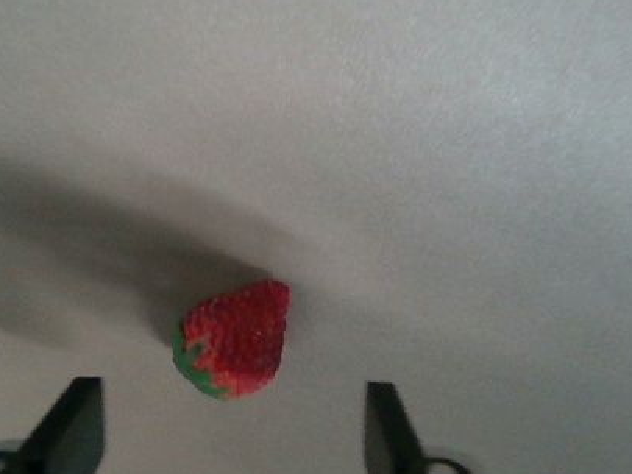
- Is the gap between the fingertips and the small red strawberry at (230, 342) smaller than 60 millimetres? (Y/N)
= Y
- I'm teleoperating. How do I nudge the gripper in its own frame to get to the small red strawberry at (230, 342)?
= 2 millimetres to the left, 20 millimetres up, 12 millimetres forward
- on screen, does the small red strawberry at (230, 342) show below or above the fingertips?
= above
